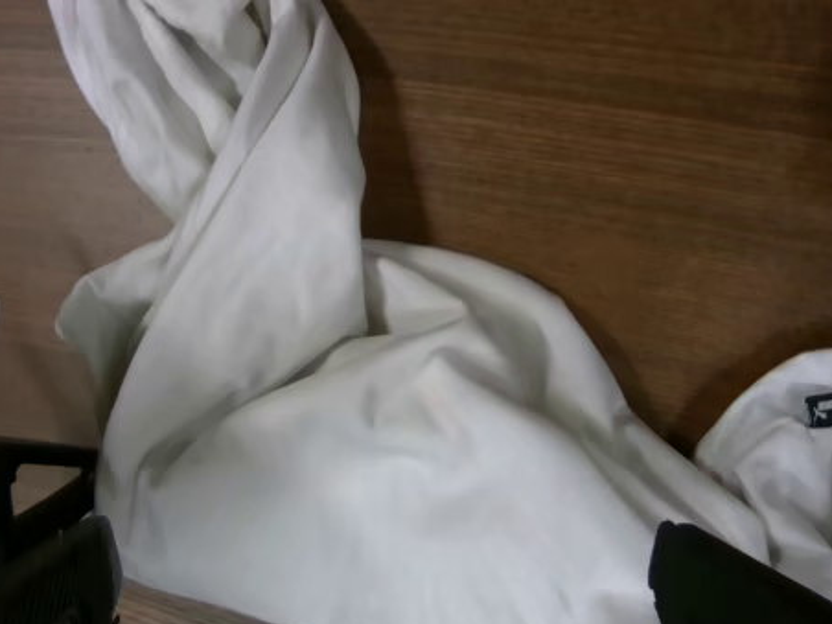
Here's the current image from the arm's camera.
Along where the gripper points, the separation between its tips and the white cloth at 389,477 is 5 inches.
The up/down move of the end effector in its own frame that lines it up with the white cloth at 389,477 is 3 inches down.
